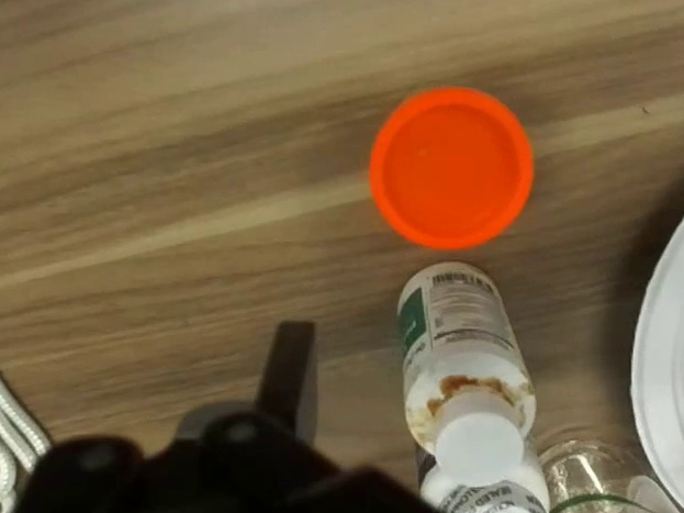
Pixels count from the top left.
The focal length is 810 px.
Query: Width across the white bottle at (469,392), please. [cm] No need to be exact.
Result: 4 cm
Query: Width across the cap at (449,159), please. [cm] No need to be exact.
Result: 5 cm
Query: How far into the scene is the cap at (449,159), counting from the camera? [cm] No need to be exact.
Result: 25 cm
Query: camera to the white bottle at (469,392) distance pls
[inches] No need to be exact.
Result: 10 in
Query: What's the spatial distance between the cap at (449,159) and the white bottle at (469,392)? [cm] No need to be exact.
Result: 7 cm
